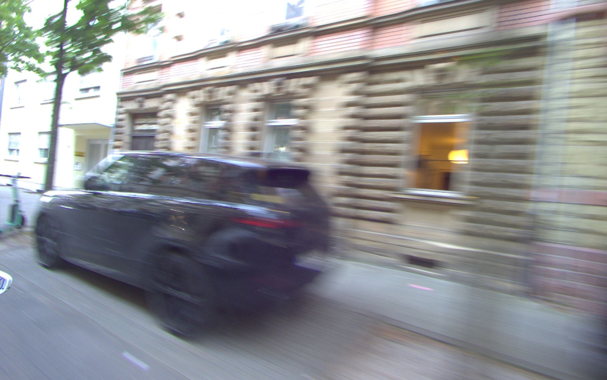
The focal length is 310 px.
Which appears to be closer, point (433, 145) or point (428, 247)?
point (428, 247)

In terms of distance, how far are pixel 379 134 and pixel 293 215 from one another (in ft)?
14.0

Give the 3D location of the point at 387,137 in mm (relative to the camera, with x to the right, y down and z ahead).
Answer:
(1685, -1206, 6393)

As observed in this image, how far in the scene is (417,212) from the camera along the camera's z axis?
6.19m

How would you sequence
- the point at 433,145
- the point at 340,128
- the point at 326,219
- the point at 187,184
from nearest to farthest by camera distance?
the point at 187,184 < the point at 326,219 < the point at 340,128 < the point at 433,145

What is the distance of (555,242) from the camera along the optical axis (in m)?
4.93

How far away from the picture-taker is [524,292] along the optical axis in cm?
514

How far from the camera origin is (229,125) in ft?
27.8

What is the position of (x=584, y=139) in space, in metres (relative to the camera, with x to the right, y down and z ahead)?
(4.32, -0.88, 4.81)

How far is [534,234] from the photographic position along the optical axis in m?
5.03

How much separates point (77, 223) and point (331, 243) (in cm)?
315

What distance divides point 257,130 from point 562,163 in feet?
20.5

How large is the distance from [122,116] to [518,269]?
41.8ft

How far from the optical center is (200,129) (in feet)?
30.6

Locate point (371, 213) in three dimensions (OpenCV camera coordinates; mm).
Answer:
(1393, 304, 6530)

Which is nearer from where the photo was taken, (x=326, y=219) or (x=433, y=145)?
(x=326, y=219)

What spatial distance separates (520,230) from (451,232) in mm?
1060

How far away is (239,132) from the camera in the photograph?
8450mm

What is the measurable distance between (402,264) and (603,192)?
3242 millimetres

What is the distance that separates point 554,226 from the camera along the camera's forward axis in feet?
16.2

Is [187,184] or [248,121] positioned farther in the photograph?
[248,121]

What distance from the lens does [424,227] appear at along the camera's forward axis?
239 inches

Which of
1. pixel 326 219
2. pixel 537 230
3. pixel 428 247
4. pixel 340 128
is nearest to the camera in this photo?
pixel 326 219
